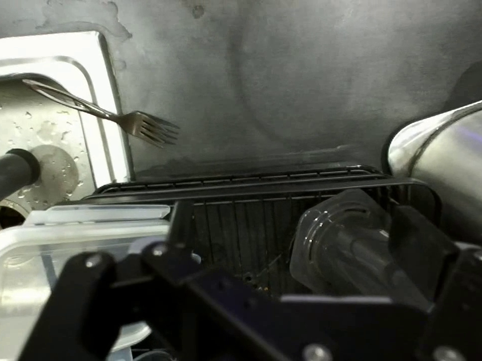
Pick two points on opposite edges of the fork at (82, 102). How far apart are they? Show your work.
True size ~ 17.1 cm
Edge pixels: (24, 79), (176, 139)
Size in the image = sqrt((176 - 24)**2 + (139 - 79)**2) = 163 px
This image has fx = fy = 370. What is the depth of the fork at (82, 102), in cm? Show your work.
Depth = focal length * true size / size in the image = 370 * 17.1 / 163 = 38.8 cm
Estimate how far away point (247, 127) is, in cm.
37.7
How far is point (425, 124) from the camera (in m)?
0.35
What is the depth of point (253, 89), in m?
0.36
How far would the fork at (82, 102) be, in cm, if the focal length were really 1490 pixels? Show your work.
Depth = focal length * true size / size in the image = 1490 * 17.1 / 163 = 156.3 cm
